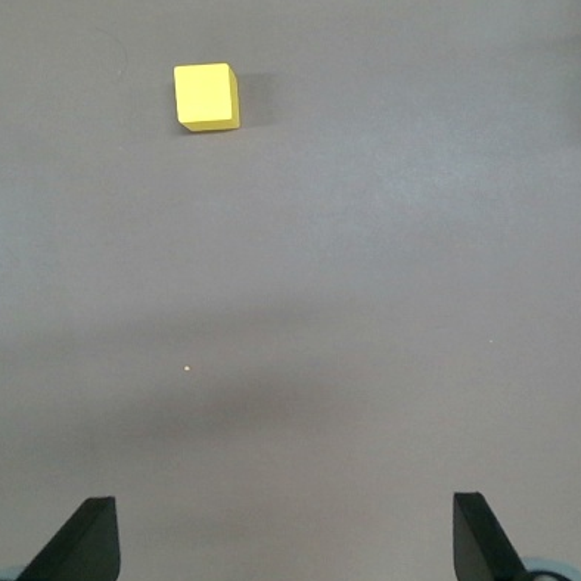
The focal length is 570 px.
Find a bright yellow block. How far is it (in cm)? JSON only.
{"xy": [207, 87], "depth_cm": 49.7}
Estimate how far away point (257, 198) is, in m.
0.560
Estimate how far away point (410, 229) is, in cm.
56.0
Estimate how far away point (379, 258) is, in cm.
56.4
